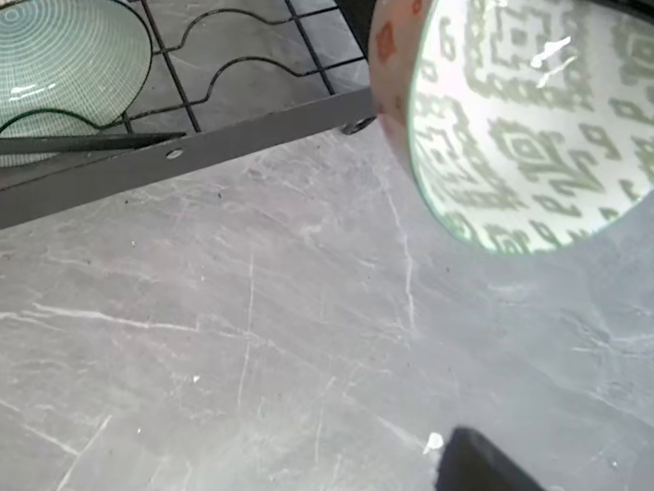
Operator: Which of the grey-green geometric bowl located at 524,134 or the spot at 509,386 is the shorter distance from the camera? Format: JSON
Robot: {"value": "grey-green geometric bowl located at 524,134"}
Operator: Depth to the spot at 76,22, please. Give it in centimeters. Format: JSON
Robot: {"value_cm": 25.8}
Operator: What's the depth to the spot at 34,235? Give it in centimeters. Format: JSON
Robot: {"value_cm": 30.1}
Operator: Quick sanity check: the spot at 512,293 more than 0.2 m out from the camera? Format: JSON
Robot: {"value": true}
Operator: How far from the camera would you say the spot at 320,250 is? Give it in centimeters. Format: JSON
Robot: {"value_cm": 37.3}
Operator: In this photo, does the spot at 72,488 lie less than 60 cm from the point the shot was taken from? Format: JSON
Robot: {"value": true}
